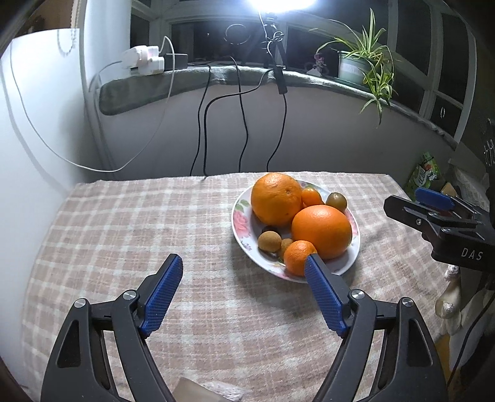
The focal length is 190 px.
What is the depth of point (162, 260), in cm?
22.0
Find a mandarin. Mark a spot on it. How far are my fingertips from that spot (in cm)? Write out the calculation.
Where the fingertips would meet: at (243, 254), depth ~ 13.1 cm
Mandarin: at (298, 256), depth ~ 17.7 cm
Forward = object depth - fingertip depth = 17.7 - 13.1 = 4.6 cm
Right of the fingertips ~ 5.4 cm
Down from the fingertips ~ 1.6 cm
Total distance = sqrt(forward**2 + right**2 + down**2) = sqrt(4.6**2 + 5.4**2 + 1.6**2) = 7.3 cm
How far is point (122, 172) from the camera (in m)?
0.466
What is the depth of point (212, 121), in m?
0.417
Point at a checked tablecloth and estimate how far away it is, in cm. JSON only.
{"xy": [154, 223], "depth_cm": 26.1}
